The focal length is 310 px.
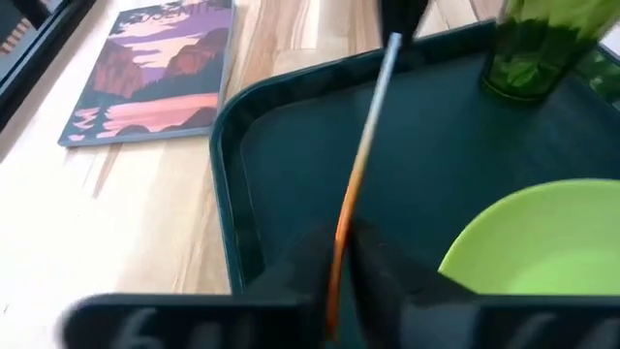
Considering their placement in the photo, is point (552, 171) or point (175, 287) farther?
point (552, 171)

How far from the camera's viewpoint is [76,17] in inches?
16.07

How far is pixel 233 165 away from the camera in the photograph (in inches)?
10.35

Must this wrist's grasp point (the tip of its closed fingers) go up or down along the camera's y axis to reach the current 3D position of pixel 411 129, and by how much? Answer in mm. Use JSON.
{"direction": "up", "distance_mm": 61}

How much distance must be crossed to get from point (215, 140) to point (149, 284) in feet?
0.391

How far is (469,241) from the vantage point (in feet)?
0.668

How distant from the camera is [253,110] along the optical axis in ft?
0.951

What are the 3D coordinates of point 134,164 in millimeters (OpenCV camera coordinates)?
(-160, -11, 281)

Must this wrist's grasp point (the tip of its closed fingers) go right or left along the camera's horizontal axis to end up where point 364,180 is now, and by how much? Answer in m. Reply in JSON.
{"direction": "right", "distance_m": 0.032}

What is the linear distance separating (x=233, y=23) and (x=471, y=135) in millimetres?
298

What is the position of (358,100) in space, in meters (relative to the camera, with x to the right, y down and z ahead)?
(0.044, -0.073, 0.298)

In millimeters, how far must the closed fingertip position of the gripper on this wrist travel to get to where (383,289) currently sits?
42

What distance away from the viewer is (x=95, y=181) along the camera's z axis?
0.274 m

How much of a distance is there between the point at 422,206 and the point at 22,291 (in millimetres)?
302

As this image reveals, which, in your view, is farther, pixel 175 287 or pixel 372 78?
pixel 372 78

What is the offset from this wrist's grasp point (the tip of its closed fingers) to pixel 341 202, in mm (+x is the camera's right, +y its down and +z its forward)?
(13, 0, 133)

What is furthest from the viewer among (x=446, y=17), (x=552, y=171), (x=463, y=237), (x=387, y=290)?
(x=446, y=17)

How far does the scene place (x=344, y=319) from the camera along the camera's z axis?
0.656ft

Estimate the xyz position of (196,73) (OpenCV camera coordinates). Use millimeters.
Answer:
(-122, -109, 329)

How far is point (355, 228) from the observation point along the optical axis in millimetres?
94

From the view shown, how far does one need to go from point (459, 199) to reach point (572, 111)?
140 millimetres

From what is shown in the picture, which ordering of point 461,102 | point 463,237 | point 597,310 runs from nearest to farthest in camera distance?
point 597,310 < point 463,237 < point 461,102

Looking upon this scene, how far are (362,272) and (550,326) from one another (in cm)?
4.9

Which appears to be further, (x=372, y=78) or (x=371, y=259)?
(x=372, y=78)

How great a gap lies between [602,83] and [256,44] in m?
0.337

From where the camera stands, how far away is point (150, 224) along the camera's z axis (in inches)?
9.76

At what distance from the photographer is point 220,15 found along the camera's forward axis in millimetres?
379
